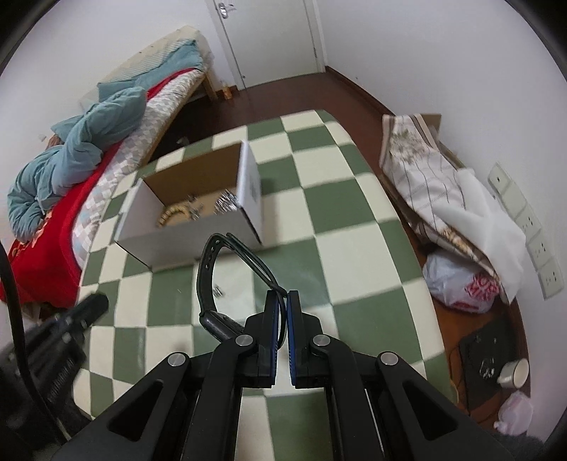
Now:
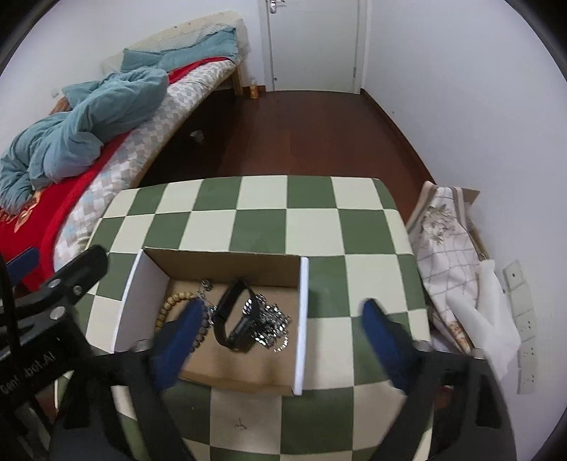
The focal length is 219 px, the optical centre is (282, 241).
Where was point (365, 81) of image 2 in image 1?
[327, 57]
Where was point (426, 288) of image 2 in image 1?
[410, 206]
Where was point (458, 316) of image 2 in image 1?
[448, 221]
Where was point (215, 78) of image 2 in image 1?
[187, 86]
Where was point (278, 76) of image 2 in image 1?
[245, 74]
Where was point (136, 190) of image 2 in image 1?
[135, 172]
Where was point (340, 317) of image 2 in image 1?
[292, 189]
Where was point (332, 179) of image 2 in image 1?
[281, 118]
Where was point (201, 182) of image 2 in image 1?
[184, 149]
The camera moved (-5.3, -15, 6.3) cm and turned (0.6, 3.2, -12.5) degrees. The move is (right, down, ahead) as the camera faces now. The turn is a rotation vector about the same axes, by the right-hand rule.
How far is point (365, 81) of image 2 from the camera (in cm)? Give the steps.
Match in image 1: (327, 57)
Lens distortion: too large to triangulate
Depth by eye ~ 158.8 cm
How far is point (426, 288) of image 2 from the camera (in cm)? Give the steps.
Match in image 1: (410, 206)
Lens distortion: too large to triangulate
Depth by eye ~ 51.4 cm
